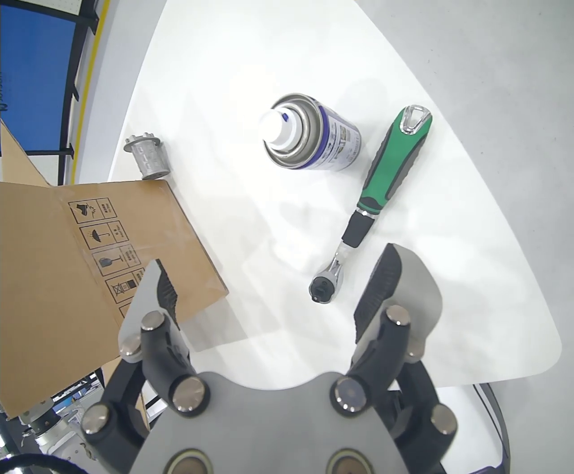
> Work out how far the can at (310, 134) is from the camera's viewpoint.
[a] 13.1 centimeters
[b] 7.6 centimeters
a
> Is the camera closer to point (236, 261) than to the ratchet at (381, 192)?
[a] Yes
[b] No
b
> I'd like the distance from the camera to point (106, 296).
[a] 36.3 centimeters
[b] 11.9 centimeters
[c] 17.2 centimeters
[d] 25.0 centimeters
d
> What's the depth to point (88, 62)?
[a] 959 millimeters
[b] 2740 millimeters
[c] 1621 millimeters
c
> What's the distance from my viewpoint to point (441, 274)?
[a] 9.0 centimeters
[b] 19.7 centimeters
b
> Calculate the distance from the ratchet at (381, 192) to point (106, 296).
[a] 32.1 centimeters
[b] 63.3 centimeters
a
